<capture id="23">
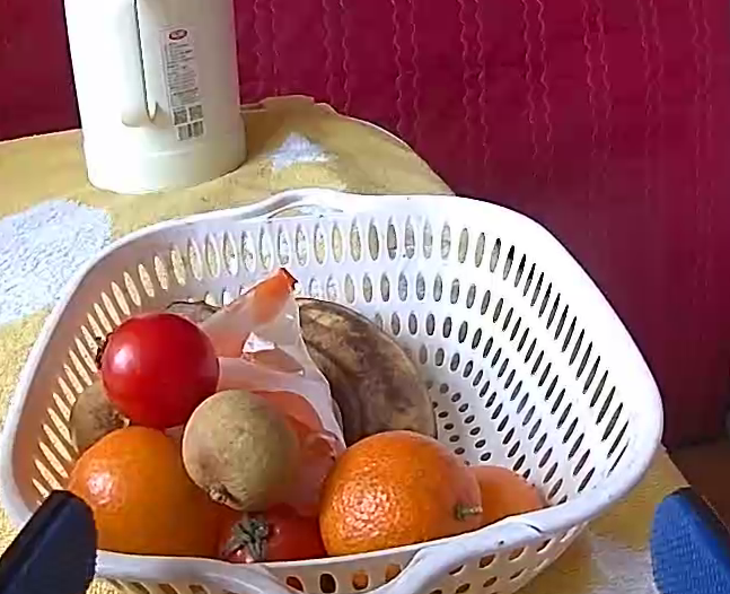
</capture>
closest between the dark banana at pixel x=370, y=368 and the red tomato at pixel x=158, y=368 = red tomato
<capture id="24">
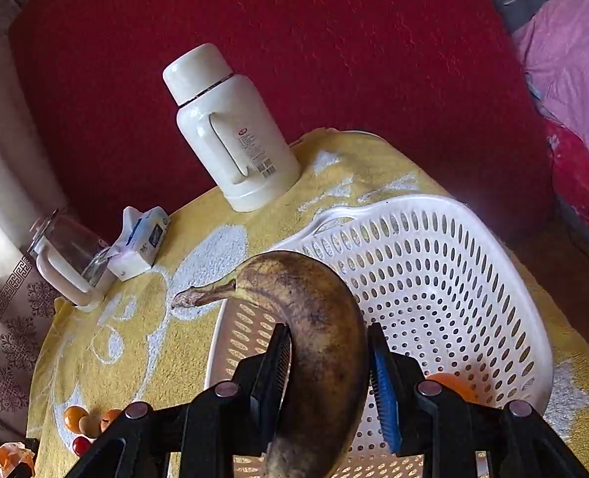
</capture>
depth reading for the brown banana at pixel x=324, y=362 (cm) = 9.7
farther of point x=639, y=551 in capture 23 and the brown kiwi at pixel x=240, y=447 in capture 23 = point x=639, y=551 in capture 23
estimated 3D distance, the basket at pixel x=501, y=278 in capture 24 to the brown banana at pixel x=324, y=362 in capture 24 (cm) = 9.4
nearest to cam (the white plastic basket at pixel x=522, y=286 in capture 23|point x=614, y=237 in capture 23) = white plastic basket at pixel x=522, y=286 in capture 23
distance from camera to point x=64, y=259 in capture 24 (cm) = 43.1
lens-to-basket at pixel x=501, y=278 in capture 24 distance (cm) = 11.8
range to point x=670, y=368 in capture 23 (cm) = 116.4
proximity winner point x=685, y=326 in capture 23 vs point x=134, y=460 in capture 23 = point x=134, y=460 in capture 23
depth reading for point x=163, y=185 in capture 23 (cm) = 46.7
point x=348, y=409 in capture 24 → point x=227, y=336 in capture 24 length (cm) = 10.9
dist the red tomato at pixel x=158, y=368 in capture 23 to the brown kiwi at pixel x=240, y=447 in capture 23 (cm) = 3.4
